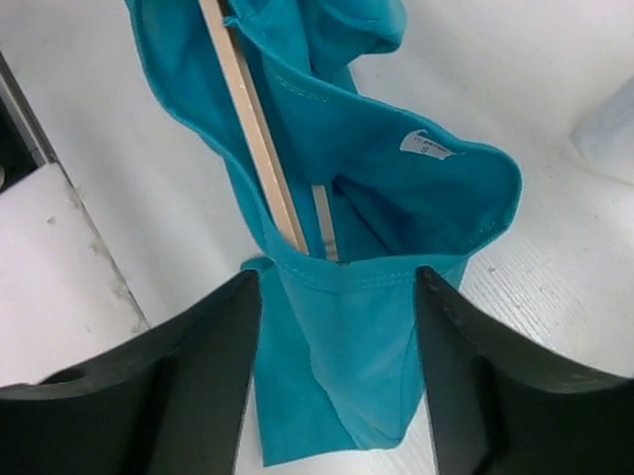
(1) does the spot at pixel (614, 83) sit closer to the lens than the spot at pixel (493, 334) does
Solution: no
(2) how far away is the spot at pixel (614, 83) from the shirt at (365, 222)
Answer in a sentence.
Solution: A string stretched from the shirt at (365, 222) to the spot at pixel (614, 83) would measure 24.2 centimetres.
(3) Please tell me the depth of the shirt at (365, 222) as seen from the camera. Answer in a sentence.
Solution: The range from the camera to the shirt at (365, 222) is 34.3 centimetres.
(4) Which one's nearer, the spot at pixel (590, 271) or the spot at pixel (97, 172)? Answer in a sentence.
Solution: Looking at the spot at pixel (590, 271) and the spot at pixel (97, 172), the camera sits closer to the spot at pixel (590, 271).
